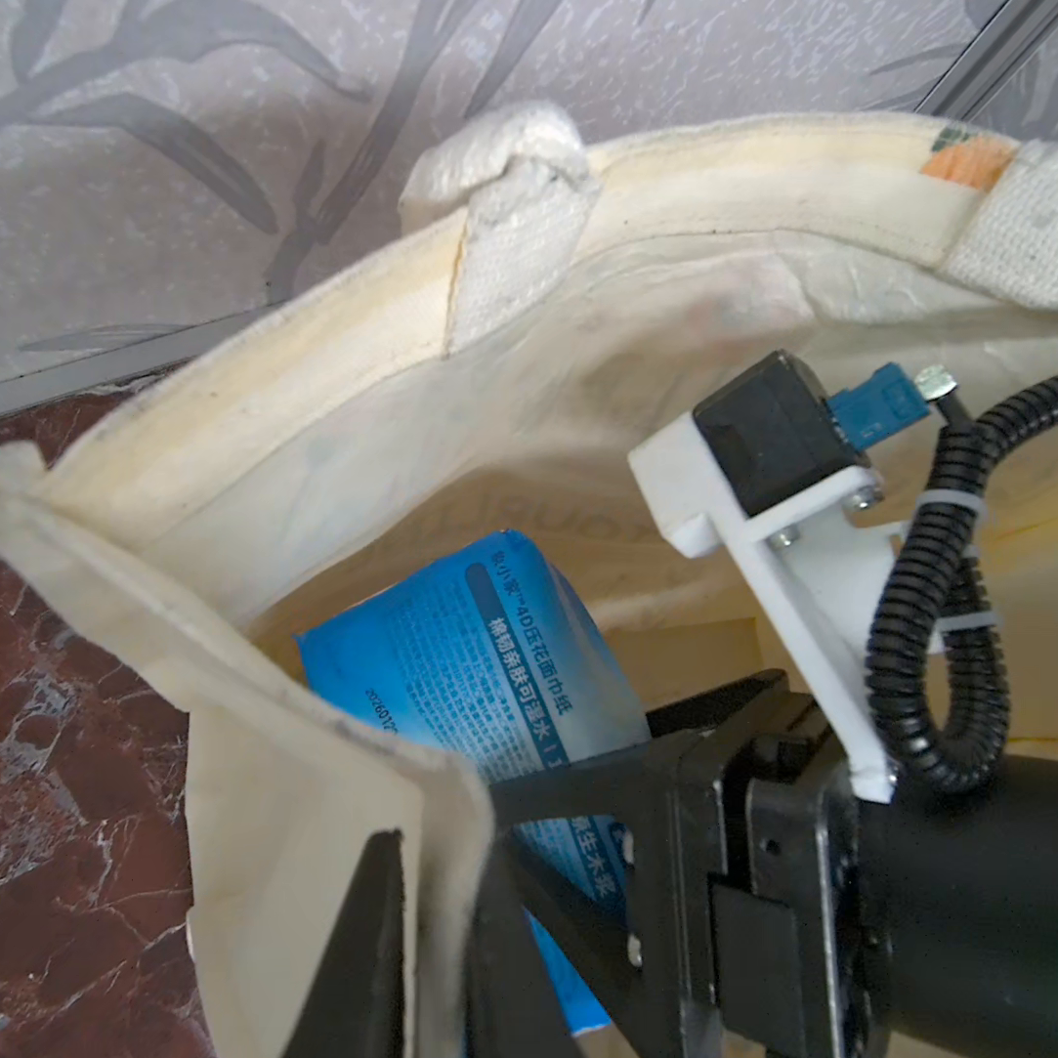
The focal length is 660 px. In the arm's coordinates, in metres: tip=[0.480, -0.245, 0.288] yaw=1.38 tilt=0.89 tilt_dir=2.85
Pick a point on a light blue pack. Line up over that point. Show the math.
Light blue pack: at (469, 662)
Where the gripper would land: (443, 871)
Error right in the picture ≈ 0.020 m
Error up in the picture ≈ 0.046 m
Picture right, in the arm's axes = (cos(yaw), sin(yaw)) = (cos(1.38), sin(1.38)) = (0.190, 0.982)
Picture up, in the arm's axes = (-sin(yaw), cos(yaw)) = (-0.982, 0.190)
Move = error right · picture right + error up · picture up = 0.020 · (0.190, 0.982) + 0.046 · (-0.982, 0.190) = (-0.041, 0.028) m
New position = tip + move = (0.480, -0.245) + (-0.041, 0.028) = (0.439, -0.217) m
Distance to move = √((-0.041)² + 0.028²) = 0.050 m
Already lined up (within 0.02 m)? 0.050 ≥ 0.02, so no
